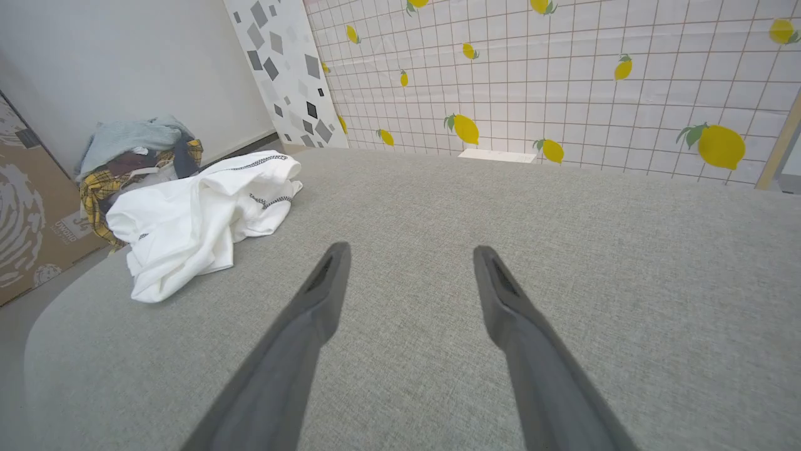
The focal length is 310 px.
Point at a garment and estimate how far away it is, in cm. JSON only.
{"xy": [182, 220], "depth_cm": 33.7}
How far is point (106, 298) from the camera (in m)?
0.321
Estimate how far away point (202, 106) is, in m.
1.692
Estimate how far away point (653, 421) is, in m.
0.133
